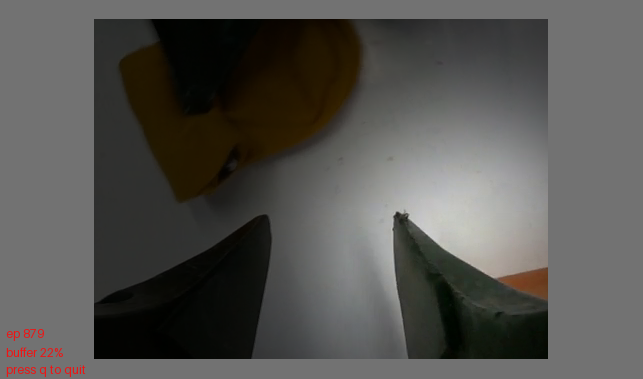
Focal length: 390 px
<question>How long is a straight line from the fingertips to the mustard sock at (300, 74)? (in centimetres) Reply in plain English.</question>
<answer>That's about 12.8 cm.</answer>
